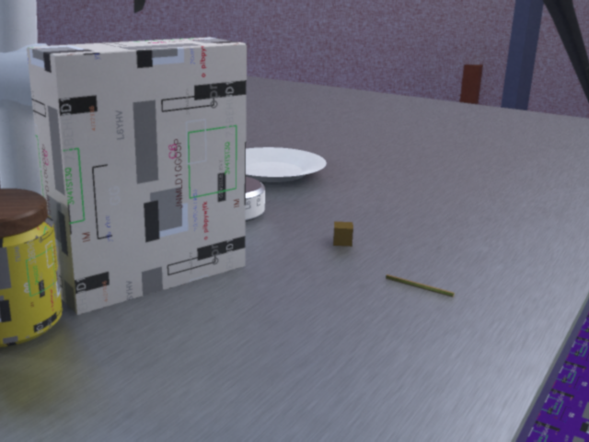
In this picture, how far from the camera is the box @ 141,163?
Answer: 57.1cm.
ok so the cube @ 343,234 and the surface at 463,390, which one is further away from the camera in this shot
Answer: The cube @ 343,234.
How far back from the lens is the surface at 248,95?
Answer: 156.8cm.
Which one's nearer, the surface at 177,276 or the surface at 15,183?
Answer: The surface at 177,276.
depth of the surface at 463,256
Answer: 72.3cm.
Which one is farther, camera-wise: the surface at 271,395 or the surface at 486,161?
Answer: The surface at 486,161.
